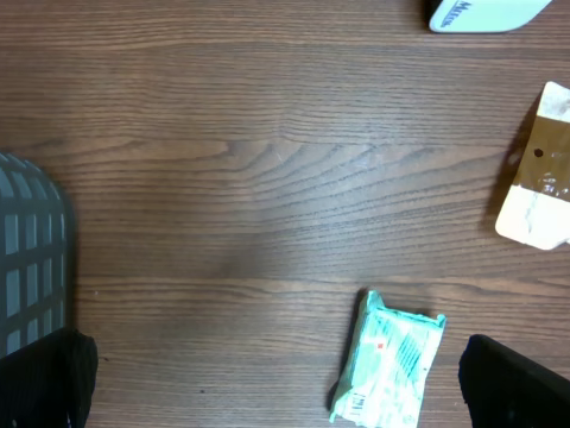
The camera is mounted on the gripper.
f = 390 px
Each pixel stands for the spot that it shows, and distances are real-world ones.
- straight-line distance the spot at [188, 321] to the spot at [208, 82]: 215 millimeters
- the spot at [337, 107] depth value: 349 millimeters
- line length the spot at [147, 155] to the spot at [102, 366]: 195 millimeters
- depth of the spot at [102, 366]: 341 millimeters
- camera depth of the spot at [283, 38]: 344 millimeters
- the spot at [147, 155] observed depth: 339 millimeters
- the spot at [188, 321] depth: 345 millimeters
- the spot at [295, 263] distance from viewpoint: 350 millimeters
